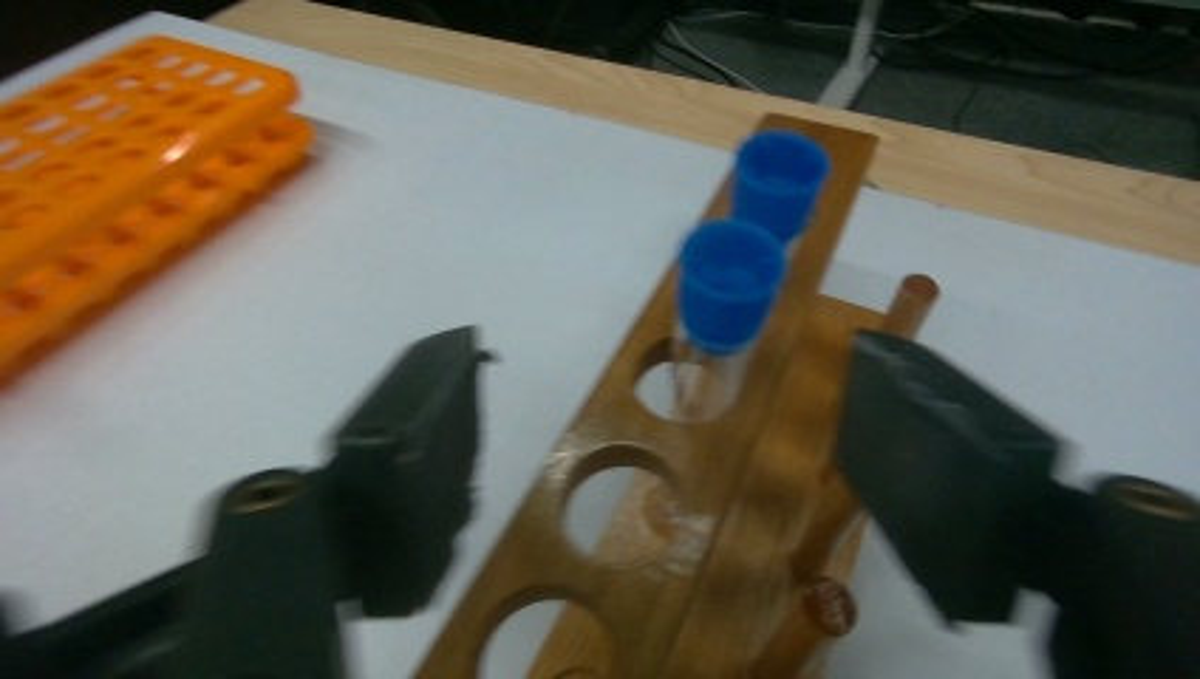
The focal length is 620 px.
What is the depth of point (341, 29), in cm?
49.5
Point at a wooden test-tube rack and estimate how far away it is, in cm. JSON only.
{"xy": [748, 550], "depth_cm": 17.4}
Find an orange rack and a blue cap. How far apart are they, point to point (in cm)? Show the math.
Orange rack: at (157, 137), depth ≈ 28.5 cm
Blue cap: at (731, 256), depth ≈ 9.6 cm
Gap in the image plane ≈ 24.1 cm
Depth gap = 28.5 − 9.6 = 18.9 cm
Total distance = √(gap in the image plane² + depth gap²) = √(24.1² + 18.9²) = 30.6 cm
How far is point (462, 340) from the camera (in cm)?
9.2
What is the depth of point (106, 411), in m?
0.240
